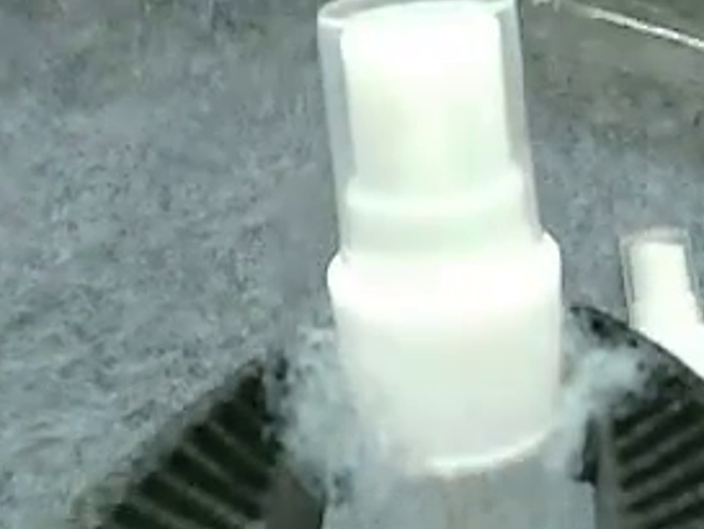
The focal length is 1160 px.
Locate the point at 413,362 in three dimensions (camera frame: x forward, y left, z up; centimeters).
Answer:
(10.8, -0.6, -0.9)

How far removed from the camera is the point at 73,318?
0.280 metres

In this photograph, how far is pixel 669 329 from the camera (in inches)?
10.94

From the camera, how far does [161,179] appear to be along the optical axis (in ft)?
0.946

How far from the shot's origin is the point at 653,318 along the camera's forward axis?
279 millimetres

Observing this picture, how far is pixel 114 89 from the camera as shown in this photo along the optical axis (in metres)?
0.291

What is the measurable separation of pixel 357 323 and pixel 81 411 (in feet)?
0.589

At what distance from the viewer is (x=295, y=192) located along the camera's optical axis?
29.1 centimetres

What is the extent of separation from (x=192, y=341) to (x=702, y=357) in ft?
0.400

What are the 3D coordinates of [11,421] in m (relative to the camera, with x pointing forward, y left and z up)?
(0.274, 0.077, -0.035)

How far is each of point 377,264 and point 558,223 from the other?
19.4 cm

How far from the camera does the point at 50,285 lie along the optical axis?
28.1cm

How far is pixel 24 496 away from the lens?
0.272 meters

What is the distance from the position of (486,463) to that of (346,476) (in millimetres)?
13

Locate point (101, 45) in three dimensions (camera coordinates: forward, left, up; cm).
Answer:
(29.3, 6.2, 5.5)

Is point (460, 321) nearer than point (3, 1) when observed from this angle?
Yes

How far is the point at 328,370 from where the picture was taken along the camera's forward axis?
0.115 metres

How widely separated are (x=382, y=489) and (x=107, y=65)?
206mm

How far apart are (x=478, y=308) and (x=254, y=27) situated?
205 mm
